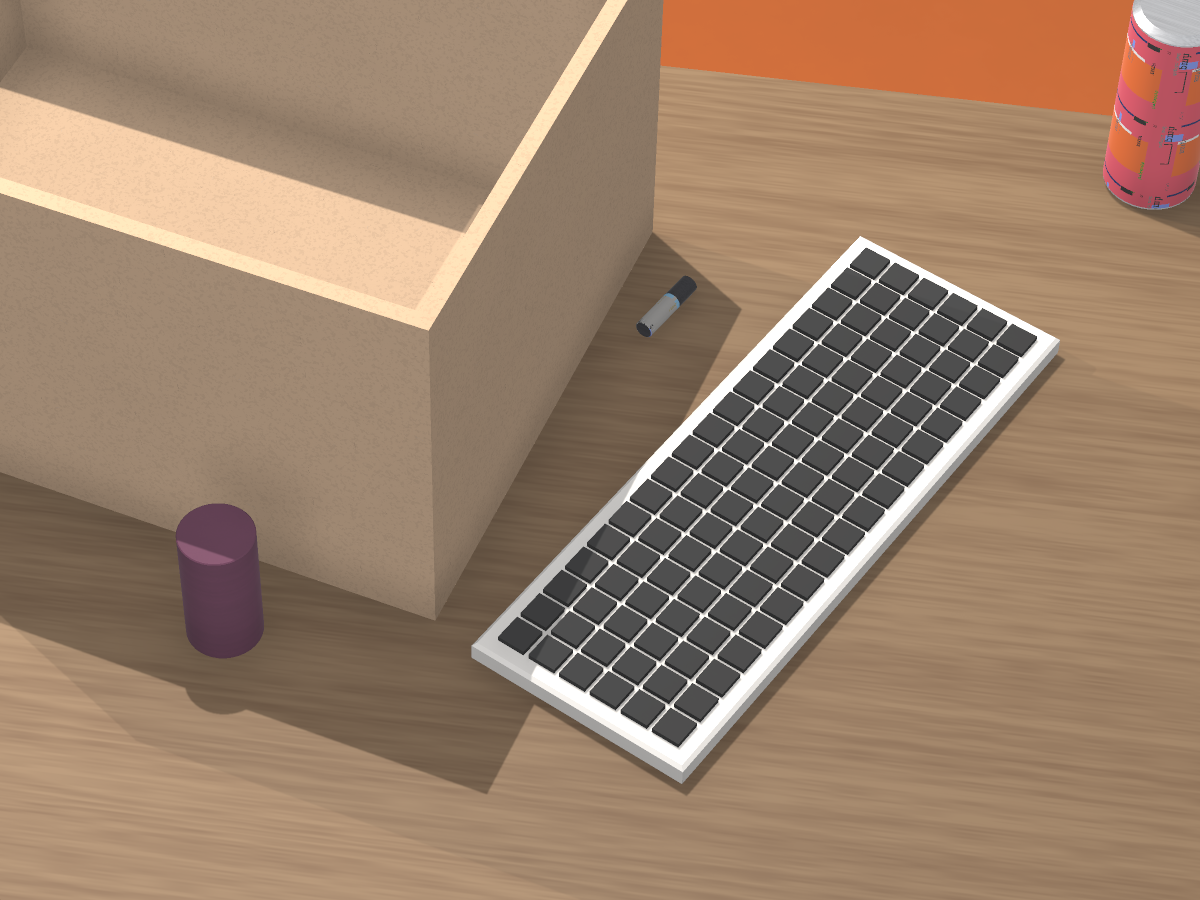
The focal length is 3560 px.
the cylinder at column 220, row 580 est. width	4 centimeters
the battery distance to camera	195 centimeters
the cylinder at column 220, row 580 z-depth	175 centimeters
